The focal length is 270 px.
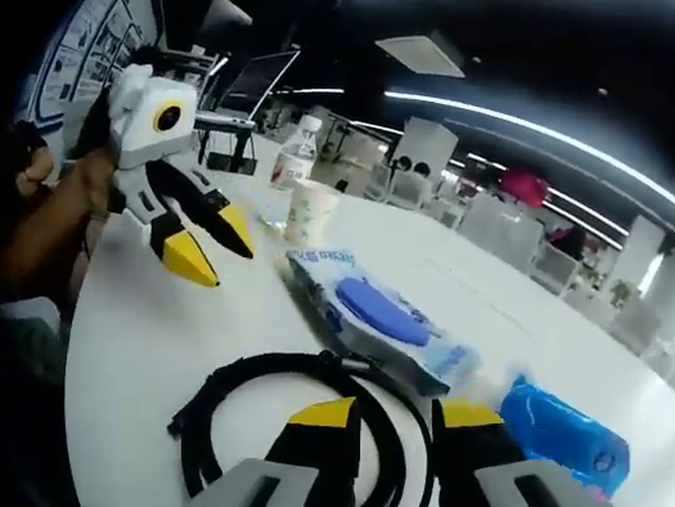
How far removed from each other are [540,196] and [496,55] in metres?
1.850

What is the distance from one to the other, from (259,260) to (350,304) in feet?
0.424

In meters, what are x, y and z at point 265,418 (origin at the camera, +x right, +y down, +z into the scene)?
(-0.047, 0.095, 0.137)

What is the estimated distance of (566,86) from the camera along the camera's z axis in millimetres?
1790

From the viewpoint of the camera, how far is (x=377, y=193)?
11.698 feet

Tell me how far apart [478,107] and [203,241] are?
4.630 m

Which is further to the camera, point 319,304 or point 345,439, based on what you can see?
point 319,304

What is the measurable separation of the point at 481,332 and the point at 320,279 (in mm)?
224

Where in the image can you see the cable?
[385,444]

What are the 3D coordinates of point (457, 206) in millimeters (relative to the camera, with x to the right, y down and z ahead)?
(1737, -726, 3734)

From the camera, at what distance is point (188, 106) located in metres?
0.184

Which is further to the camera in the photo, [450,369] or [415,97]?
[415,97]

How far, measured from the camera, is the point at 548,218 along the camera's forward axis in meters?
3.931

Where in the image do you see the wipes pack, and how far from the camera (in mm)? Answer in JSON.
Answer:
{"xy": [379, 315], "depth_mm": 242}

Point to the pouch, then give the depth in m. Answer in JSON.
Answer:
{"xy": [559, 435], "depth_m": 0.105}

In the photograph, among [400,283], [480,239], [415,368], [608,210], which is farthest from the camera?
[608,210]

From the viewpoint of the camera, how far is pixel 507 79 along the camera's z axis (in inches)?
96.13

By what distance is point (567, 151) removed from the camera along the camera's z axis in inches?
123.68

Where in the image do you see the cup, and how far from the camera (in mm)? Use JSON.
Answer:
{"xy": [309, 210], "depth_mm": 363}

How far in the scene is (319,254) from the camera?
31.7 centimetres

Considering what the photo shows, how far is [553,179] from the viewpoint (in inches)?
148.44
